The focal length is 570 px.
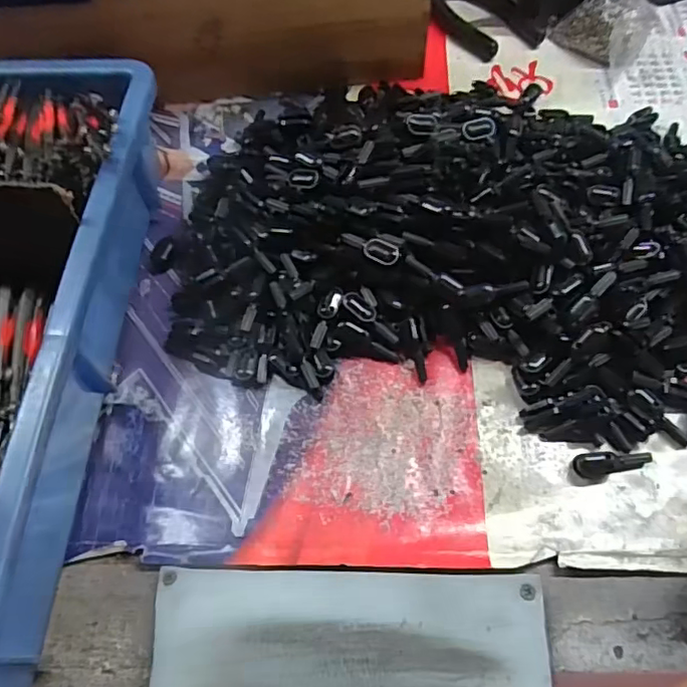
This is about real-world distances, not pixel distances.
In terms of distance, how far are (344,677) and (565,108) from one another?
1.458 feet

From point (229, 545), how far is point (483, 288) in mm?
211

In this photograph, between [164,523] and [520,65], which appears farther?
[520,65]

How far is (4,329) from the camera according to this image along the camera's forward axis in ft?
1.129

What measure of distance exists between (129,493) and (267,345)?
121mm

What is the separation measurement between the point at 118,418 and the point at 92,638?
126 mm

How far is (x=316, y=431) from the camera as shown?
346 mm

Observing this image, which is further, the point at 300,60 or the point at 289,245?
the point at 300,60

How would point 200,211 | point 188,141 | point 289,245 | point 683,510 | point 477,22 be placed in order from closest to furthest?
1. point 683,510
2. point 289,245
3. point 200,211
4. point 188,141
5. point 477,22

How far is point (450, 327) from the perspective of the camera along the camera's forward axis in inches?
14.26

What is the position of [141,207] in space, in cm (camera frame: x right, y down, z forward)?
(-14.0, -9.3, 40.5)

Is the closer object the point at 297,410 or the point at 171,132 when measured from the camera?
the point at 297,410

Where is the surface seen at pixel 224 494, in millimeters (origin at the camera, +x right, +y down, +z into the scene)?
(-69, 88, 329)

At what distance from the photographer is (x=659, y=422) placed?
1.090 feet

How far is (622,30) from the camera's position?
0.451m

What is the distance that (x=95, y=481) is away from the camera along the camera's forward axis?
338 millimetres

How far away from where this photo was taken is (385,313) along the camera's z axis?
1.196ft

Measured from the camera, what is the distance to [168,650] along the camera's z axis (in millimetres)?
284

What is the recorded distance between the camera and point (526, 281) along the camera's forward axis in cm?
35.1

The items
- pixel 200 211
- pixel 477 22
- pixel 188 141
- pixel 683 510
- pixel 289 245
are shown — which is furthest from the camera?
pixel 477 22

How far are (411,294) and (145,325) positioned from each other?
0.180 metres

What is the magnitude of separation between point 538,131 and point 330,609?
1.167 feet

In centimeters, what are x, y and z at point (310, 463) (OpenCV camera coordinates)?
(-1.9, 7.1, 33.6)
